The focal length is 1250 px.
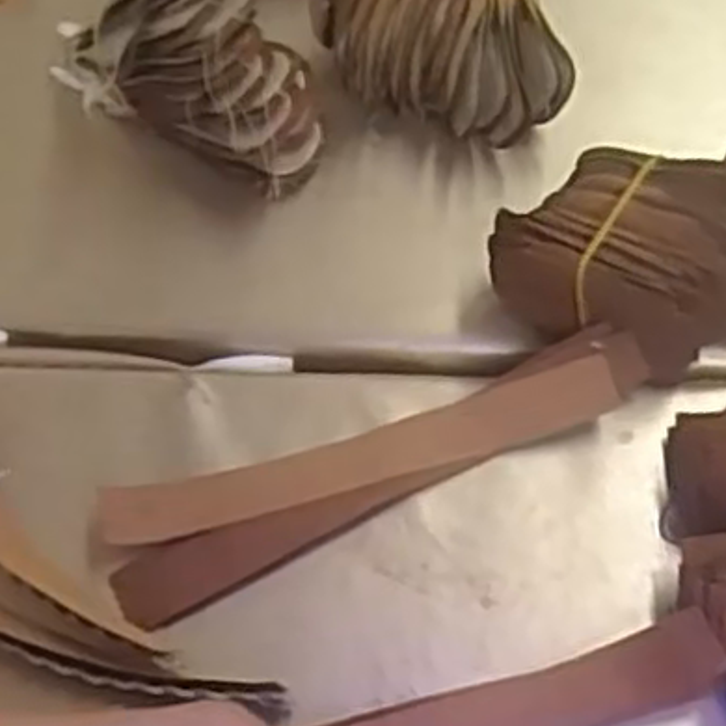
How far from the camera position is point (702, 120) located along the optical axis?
46.9 cm

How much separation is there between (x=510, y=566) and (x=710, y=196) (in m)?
0.132

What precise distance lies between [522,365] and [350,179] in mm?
102

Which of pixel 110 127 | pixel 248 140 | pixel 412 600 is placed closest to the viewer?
pixel 412 600

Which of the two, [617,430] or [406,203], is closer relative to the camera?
[617,430]

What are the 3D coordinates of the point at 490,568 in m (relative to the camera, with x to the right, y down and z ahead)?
(0.040, 0.064, 0.390)

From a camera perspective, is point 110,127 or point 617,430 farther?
point 110,127

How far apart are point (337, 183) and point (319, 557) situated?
14.2cm

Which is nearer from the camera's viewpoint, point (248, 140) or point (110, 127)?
point (248, 140)

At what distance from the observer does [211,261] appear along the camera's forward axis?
45.0 centimetres

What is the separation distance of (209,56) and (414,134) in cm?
9.0

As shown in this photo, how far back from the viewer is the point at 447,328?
1.440ft

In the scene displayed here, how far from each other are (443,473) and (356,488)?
0.094ft

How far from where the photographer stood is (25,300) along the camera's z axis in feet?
1.460

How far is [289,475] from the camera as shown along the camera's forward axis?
40.5 centimetres

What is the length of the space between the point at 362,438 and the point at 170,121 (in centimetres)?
13.3

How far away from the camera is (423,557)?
0.392m

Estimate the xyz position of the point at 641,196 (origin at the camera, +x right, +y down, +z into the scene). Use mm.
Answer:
(89, -53, 396)

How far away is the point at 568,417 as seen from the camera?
1.318 ft

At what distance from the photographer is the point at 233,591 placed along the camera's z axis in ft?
1.282

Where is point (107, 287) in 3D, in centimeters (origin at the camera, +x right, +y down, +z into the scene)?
(-9.1, -2.7, 44.7)

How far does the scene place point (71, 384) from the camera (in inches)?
16.81

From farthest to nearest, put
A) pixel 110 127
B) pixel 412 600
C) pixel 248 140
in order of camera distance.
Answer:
pixel 110 127 → pixel 248 140 → pixel 412 600
